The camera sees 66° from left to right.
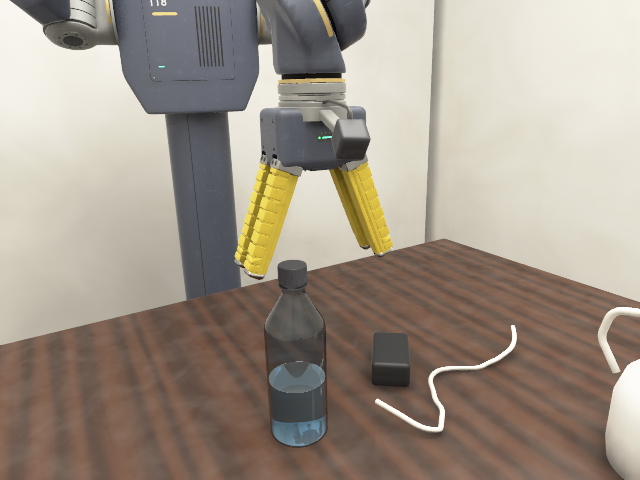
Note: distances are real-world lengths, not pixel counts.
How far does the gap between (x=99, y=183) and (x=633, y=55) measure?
1728 mm

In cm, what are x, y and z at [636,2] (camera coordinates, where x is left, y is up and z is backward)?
(-96.0, 72.0, -148.3)

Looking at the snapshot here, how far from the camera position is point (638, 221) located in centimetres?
159.0

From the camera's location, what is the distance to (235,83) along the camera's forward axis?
1.102 meters

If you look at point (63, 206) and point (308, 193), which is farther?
point (308, 193)

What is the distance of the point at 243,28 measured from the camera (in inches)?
42.55

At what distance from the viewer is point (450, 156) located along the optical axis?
87.86 inches

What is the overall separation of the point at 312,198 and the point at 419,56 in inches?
31.06

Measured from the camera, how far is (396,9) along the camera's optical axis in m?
2.009

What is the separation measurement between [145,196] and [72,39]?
27.66 inches

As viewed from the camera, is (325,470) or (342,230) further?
(342,230)

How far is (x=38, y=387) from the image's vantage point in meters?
0.652

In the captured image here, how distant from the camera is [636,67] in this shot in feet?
4.970

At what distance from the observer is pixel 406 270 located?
103.0 centimetres

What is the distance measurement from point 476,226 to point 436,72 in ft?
2.361

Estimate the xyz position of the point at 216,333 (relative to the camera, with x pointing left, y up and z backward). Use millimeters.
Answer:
(166, -150, -785)

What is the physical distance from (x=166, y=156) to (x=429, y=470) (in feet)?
4.690

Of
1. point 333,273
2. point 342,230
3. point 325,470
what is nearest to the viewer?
point 325,470

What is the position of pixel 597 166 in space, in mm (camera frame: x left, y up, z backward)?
(-948, 251, -1671)

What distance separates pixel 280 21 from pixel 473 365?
1.669 feet

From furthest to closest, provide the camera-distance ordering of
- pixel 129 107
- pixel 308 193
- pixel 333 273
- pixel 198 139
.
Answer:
pixel 308 193 > pixel 129 107 > pixel 198 139 > pixel 333 273

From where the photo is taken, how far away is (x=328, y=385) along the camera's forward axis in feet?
2.101
